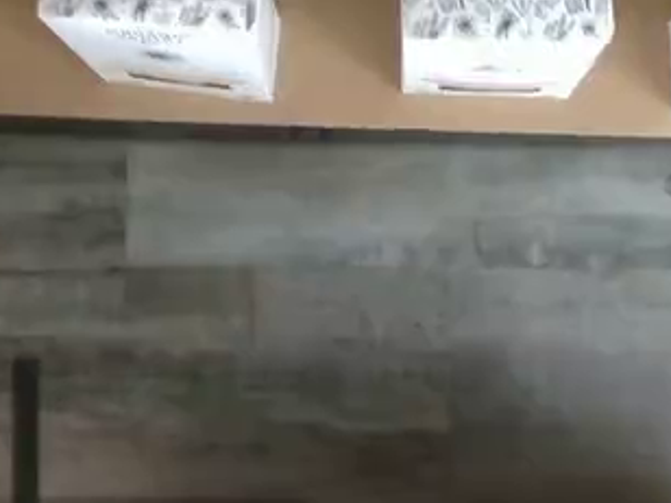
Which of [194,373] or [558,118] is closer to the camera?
[558,118]

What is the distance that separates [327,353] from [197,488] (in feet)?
0.461

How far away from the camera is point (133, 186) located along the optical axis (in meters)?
1.019

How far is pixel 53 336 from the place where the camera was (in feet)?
3.322

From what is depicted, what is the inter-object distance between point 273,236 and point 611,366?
278 mm

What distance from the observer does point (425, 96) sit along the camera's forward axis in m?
0.939

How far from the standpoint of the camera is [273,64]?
0.919m

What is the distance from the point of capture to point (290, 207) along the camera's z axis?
3.323 feet

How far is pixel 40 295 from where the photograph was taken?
101.5 centimetres

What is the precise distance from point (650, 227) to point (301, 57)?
0.978 feet

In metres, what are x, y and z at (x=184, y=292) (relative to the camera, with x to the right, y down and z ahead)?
(-0.115, 0.032, 1.011)

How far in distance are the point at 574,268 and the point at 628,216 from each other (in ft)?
0.193

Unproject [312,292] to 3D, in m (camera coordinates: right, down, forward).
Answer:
(-0.018, 0.032, 1.007)

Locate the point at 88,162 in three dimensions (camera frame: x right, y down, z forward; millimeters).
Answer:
(-190, -69, 1023)

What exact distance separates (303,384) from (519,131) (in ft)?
0.828

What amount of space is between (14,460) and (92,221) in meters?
0.189

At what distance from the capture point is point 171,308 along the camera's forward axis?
1011 mm

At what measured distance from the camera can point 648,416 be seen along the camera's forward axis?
989mm

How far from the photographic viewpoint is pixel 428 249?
1.005 m

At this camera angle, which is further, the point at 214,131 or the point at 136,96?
the point at 214,131
